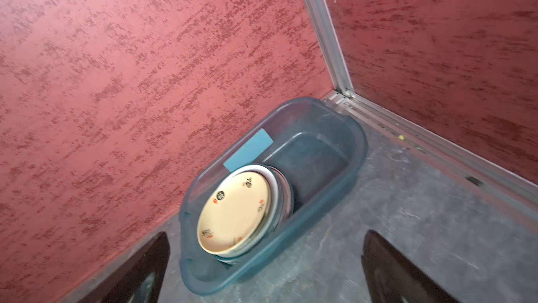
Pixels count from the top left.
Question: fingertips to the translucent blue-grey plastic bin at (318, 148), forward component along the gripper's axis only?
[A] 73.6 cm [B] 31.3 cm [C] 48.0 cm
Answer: B

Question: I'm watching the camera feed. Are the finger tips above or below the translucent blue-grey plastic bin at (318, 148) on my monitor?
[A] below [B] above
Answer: A

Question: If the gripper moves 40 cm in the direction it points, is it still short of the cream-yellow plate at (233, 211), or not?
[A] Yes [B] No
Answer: B

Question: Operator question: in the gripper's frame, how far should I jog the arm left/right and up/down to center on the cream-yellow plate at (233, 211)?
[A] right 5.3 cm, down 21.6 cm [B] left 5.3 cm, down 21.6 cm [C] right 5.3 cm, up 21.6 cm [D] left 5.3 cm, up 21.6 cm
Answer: B

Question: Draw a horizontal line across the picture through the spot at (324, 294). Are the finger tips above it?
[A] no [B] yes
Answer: B

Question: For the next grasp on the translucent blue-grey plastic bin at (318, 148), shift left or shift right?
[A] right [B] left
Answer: A

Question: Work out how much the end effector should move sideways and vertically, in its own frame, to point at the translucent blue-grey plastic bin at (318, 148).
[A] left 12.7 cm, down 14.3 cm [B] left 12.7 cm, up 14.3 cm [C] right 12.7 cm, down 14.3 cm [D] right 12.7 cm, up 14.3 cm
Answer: C

